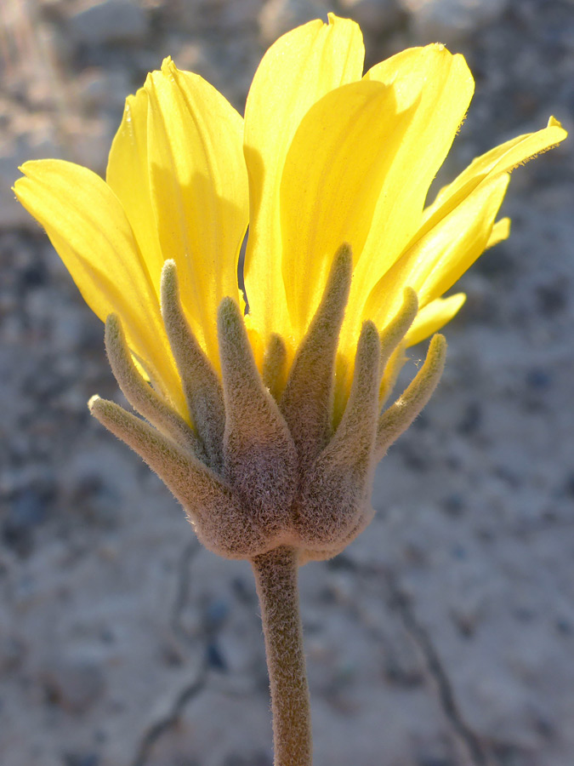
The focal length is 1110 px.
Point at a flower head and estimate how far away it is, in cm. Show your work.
Location: (304, 274)
Edges: (202, 538), (351, 23)
Apparent size = sqrt((351 - 202)^2 + (538 - 23)^2) = 536 px
True size: about 4.0 cm
Distance = focal length * true size / apparent size = 1110 * 4.0 / 536 = 8.3 cm
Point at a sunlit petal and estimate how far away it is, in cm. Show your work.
Location: (273, 139)
Edges: (252, 325), (314, 21)
Apparent size = sqrt((314 - 252)^2 + (325 - 21)^2) = 310 px
True size: about 2.3 cm
Distance = focal length * true size / apparent size = 1110 * 2.3 / 310 = 8.2 cm
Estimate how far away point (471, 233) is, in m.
0.09
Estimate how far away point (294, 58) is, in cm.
8.2
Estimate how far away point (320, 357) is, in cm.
8.2
